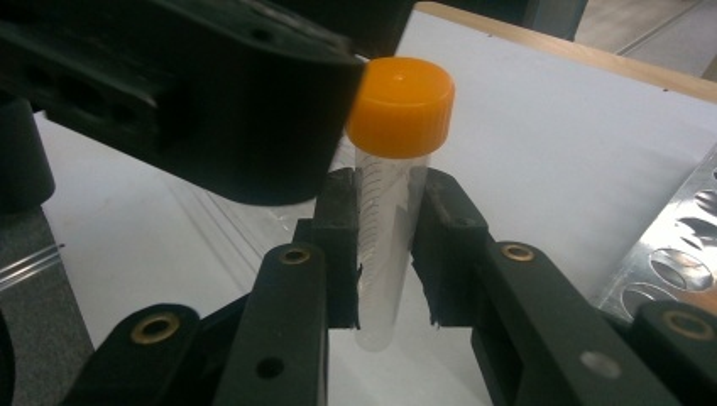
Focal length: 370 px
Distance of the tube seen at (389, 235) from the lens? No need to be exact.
9 cm, roughly.

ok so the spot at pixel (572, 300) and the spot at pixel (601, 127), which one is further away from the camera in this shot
That would be the spot at pixel (601, 127).

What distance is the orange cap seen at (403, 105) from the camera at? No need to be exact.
The orange cap seen at (403, 105) sits about 6 cm away.

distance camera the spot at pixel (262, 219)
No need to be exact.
26 cm, roughly.

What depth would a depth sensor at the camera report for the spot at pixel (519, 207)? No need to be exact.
Its depth is about 26 cm.

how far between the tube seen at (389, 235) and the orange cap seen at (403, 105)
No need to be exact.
About 4 cm, straight-line.

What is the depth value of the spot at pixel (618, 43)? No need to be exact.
Depth: 208 cm.

